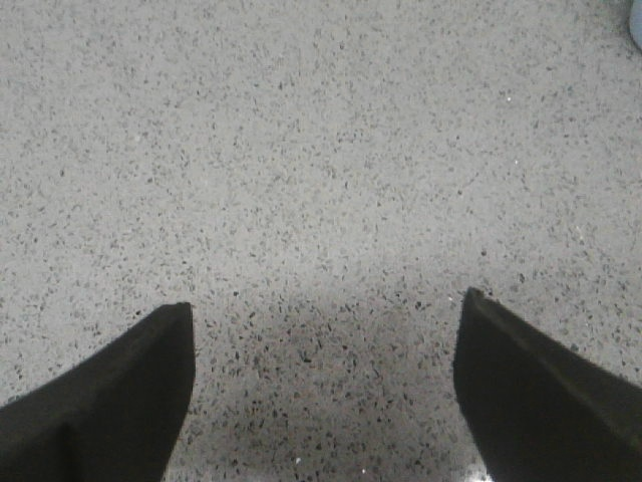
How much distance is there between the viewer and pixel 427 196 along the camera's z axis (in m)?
0.249

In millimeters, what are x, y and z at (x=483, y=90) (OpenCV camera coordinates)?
(89, -70, 273)

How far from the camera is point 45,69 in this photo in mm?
295

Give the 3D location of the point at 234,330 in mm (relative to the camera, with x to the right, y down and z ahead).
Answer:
(-40, 52, 227)

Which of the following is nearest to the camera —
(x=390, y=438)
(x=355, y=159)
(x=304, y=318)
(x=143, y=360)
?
(x=143, y=360)

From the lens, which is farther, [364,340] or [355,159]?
[355,159]

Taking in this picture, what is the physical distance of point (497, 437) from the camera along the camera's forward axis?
9.6cm

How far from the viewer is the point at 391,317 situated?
0.741ft

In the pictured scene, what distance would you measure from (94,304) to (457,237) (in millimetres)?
177

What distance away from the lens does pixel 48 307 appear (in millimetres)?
236

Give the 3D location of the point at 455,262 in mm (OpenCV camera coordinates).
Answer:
(64, 21, 235)

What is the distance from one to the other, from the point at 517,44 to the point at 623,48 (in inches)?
2.30

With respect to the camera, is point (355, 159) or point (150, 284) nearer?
point (150, 284)

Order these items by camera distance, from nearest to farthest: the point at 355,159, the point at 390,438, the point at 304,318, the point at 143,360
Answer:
the point at 143,360 < the point at 390,438 < the point at 304,318 < the point at 355,159

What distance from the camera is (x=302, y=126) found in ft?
0.885

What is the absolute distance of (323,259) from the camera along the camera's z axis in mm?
239

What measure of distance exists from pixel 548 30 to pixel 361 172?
0.142 metres

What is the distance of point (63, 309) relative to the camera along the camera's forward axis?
0.772 feet

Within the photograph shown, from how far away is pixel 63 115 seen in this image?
0.920 feet

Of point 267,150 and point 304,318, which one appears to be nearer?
point 304,318

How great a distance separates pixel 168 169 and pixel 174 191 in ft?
0.046

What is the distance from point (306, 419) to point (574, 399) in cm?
15.5

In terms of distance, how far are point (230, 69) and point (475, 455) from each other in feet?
0.764
